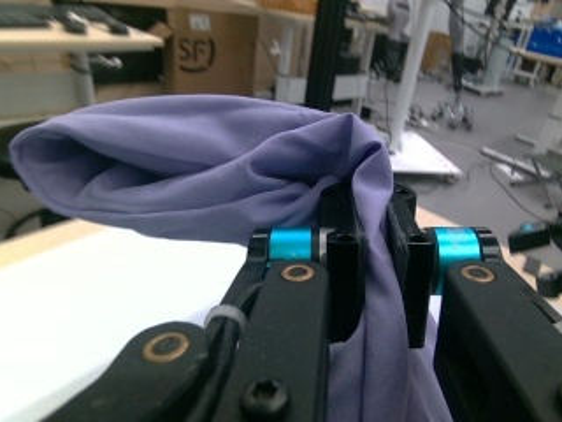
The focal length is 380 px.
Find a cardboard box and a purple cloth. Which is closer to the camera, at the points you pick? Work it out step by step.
Cardboard box: at (209, 46), depth: about 236.0 cm
Purple cloth: at (204, 167), depth: about 11.2 cm
Compare the depths: 11.2 < 236.0
Closer to the camera: purple cloth
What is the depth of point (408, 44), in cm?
211.2
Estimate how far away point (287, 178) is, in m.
0.109
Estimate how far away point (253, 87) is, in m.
2.657
